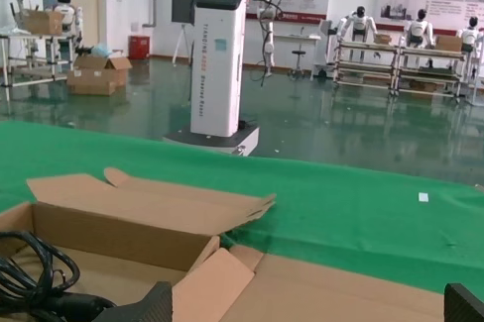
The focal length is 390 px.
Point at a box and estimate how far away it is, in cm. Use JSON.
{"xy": [37, 22], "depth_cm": 471.6}
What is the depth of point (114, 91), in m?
5.05
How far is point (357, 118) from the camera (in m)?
4.57
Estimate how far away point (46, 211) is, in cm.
47.8
